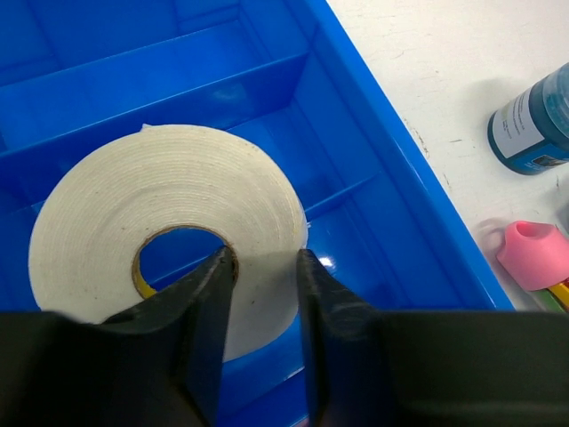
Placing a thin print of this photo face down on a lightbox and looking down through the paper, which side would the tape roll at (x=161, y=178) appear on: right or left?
right
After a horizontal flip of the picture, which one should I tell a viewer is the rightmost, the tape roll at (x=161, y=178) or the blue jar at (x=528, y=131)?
the tape roll
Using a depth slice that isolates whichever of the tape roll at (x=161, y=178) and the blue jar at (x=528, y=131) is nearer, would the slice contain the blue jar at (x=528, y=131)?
no
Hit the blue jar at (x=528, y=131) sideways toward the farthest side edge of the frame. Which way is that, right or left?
left
